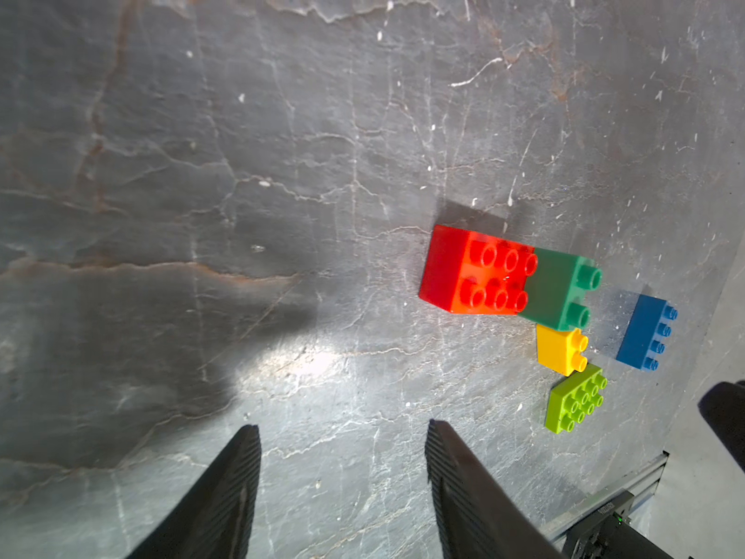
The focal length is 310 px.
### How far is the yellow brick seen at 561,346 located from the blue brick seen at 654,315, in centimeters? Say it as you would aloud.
Eighteen centimetres.

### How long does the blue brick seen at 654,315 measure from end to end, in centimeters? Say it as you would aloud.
Six centimetres.

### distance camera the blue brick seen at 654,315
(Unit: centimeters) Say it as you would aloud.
Twenty-nine centimetres.

